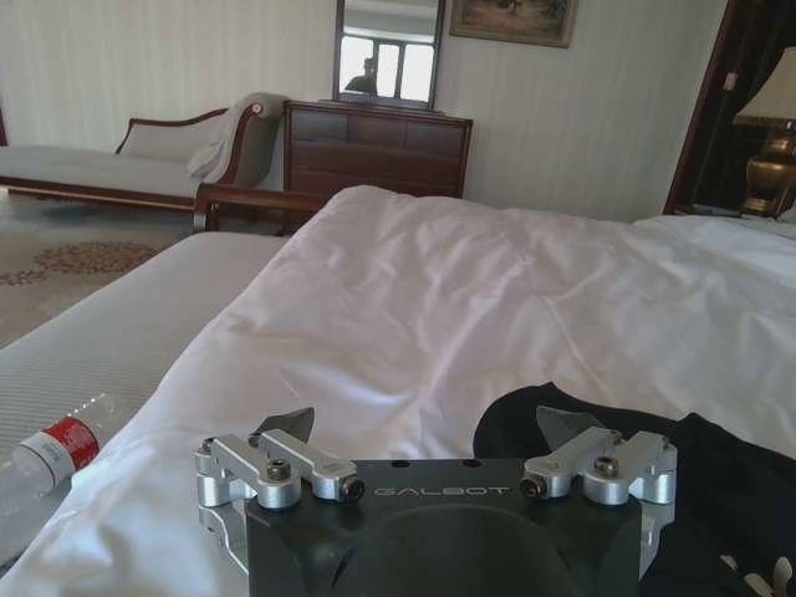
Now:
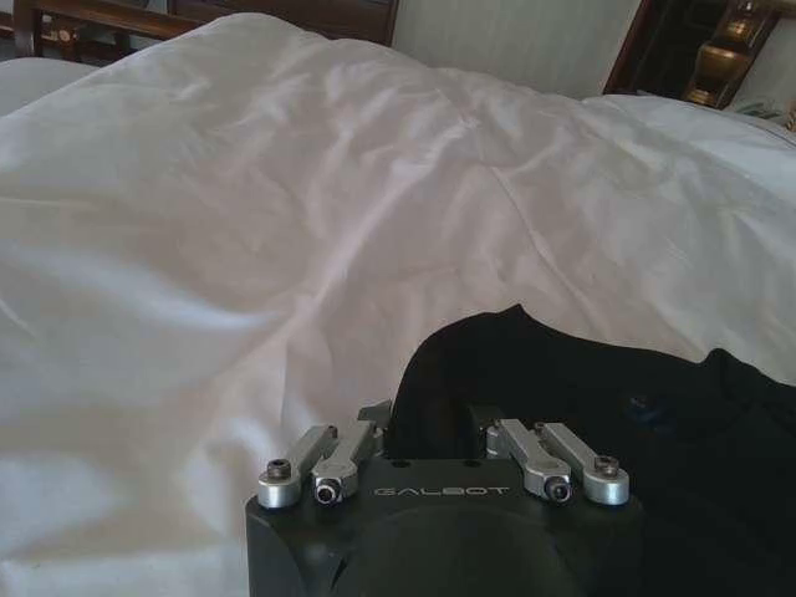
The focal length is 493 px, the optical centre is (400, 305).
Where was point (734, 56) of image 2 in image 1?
[783, 168]
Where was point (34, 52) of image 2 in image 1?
[204, 227]
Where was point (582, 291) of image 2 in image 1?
[602, 379]
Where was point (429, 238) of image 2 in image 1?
[497, 349]
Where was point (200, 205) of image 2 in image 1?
[357, 336]
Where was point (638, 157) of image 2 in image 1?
[674, 274]
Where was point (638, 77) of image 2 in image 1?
[699, 188]
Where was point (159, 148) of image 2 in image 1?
[329, 303]
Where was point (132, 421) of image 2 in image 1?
[351, 443]
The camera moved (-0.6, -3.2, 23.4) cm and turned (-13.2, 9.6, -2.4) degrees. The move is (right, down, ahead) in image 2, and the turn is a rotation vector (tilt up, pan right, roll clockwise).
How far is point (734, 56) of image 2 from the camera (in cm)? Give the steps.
Same point in image 1: (783, 168)
Lens distortion: small
Corrected for the turn = (783, 168) rotated by (13.2, -9.6, 2.4) degrees = (698, 73)
Shift in x = 698 - 734 = -36 px
Pixels from centre = 698 - 400 = 298 px
Depth = (focal length · move right - pixels from centre · move ahead) / shift = (493 · (-0.6) - 298 · 23.4) / (-36) = (-295.8 - 6973.2) / (-36) = -7269 / (-36) = 201.9 cm
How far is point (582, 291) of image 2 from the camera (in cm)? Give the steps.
Same point in image 1: (602, 379)
Lens distortion: small
Corrected for the turn = (602, 379) rotated by (13.2, -9.6, 2.4) degrees = (509, 270)
Shift in x = 509 - 582 = -73 px
Pixels from centre = 509 - 400 = 109 px
Depth = (focal length · move right - pixels from centre · move ahead) / shift = (493 · (-0.6) - 109 · 23.4) / (-73) = (-295.8 - 2550.6) / (-73) = -2846.4 / (-73) = 39.0 cm
